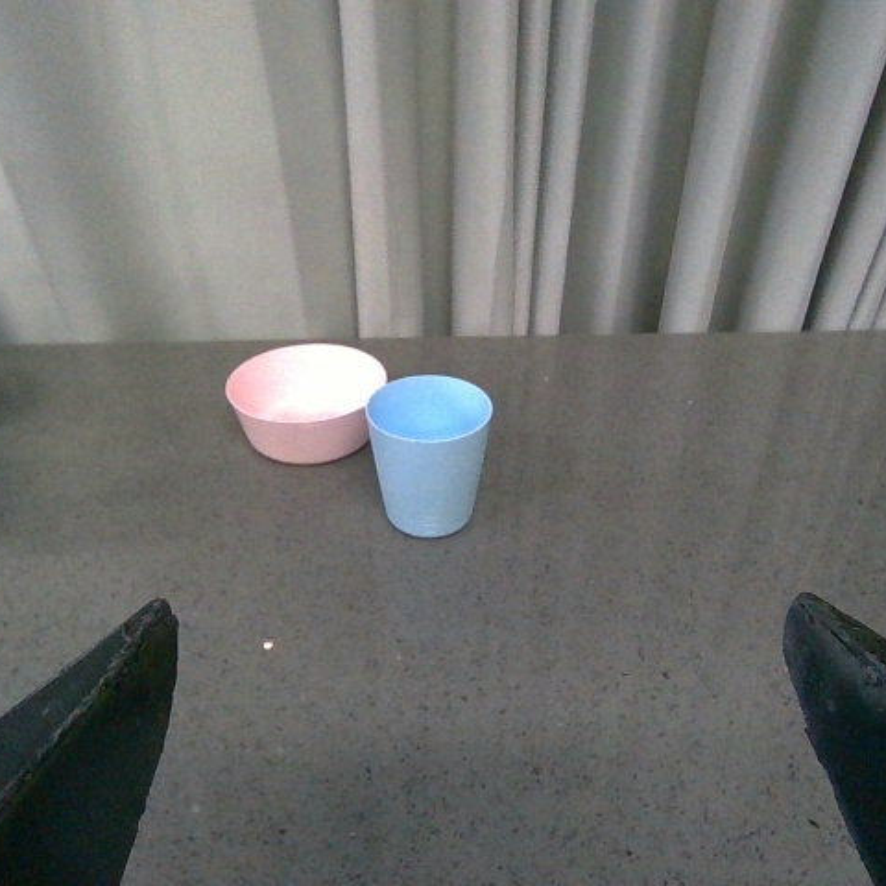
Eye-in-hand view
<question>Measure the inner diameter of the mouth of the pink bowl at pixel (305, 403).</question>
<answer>About 4.2 inches</answer>
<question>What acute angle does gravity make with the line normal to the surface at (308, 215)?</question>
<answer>About 86 deg</answer>
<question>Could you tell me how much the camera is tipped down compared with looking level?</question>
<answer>About 33 deg</answer>
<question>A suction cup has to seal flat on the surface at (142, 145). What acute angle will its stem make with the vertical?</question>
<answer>About 86 deg</answer>
